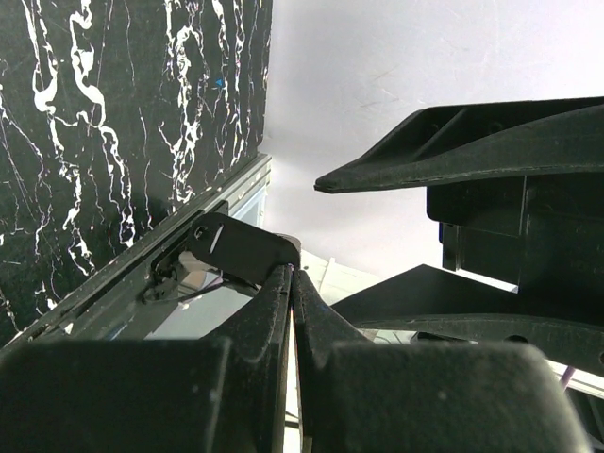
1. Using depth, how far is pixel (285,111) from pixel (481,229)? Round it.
58 centimetres.
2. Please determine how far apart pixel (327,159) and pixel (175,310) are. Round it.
40 centimetres.
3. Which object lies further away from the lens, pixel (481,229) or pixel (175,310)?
Pixel (175,310).
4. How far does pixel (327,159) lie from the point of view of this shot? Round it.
73 centimetres.
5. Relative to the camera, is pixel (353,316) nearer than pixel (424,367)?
No.
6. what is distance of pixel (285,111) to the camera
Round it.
71 centimetres.
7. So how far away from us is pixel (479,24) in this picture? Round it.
54 centimetres.
